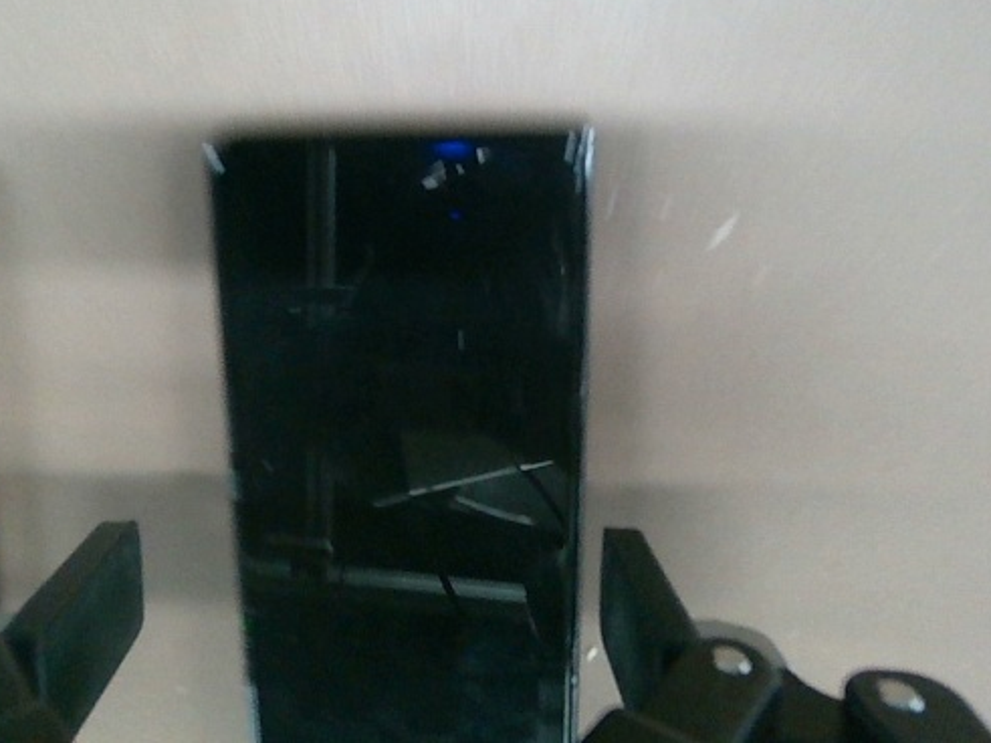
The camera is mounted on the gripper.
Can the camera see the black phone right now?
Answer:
yes
